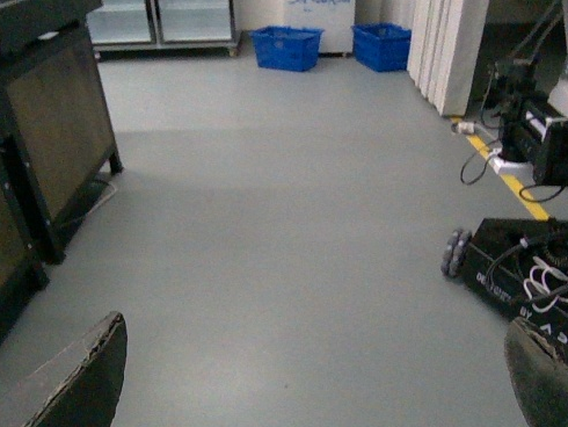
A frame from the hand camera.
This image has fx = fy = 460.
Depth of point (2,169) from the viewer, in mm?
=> 1131 mm.
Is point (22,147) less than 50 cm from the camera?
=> no
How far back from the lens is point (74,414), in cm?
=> Roughly 7.6 cm.
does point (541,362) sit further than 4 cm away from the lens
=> yes
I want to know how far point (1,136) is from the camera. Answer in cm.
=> That's 113.0 cm.
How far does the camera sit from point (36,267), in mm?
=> 1295 mm from the camera.
